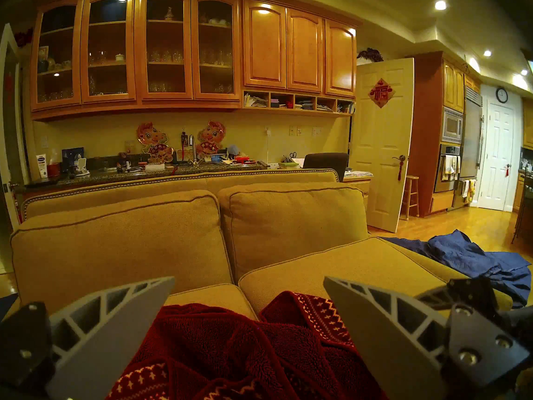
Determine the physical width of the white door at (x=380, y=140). 27.6 inches.
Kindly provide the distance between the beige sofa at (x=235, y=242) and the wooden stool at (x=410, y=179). 123.9 inches.
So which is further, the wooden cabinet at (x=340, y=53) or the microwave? The microwave.
